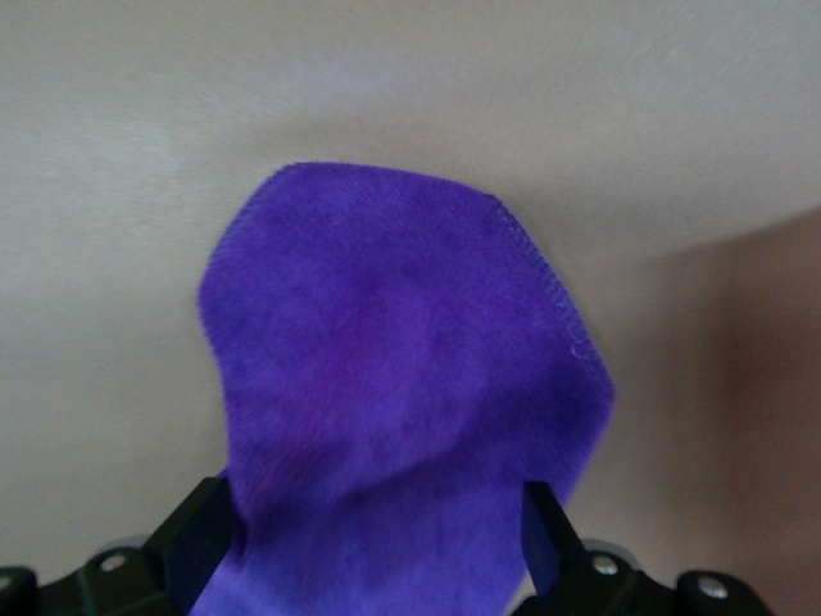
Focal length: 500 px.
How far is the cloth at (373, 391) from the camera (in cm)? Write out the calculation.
Actual size ≈ 13.6 cm
Endpoints: (223, 388), (611, 396)
Size in the image = √((611 − 223)² + (396 − 388)²) = 388 px
Depth = focal length × actual size ÷ size in the image = 500 × 13.6 ÷ 388 = 17.5 cm
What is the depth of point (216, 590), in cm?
16.1
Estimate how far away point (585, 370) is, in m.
0.176
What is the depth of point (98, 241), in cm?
16.8
